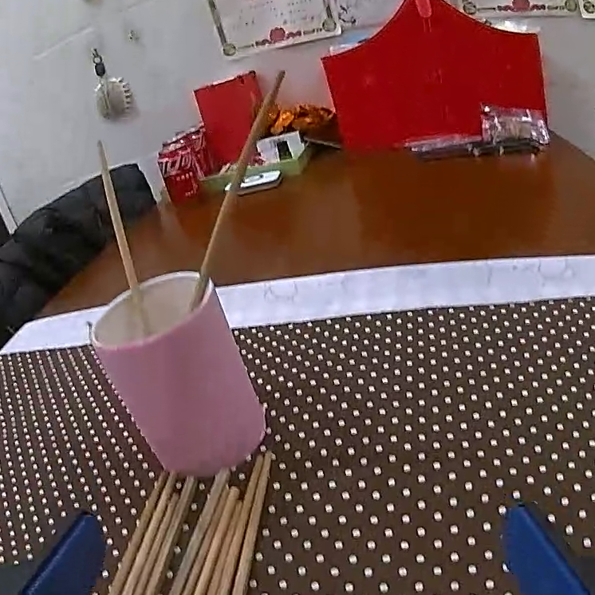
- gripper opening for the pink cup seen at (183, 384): 0.076 meters
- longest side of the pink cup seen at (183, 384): 0.128 meters
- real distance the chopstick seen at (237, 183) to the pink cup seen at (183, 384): 0.118 meters
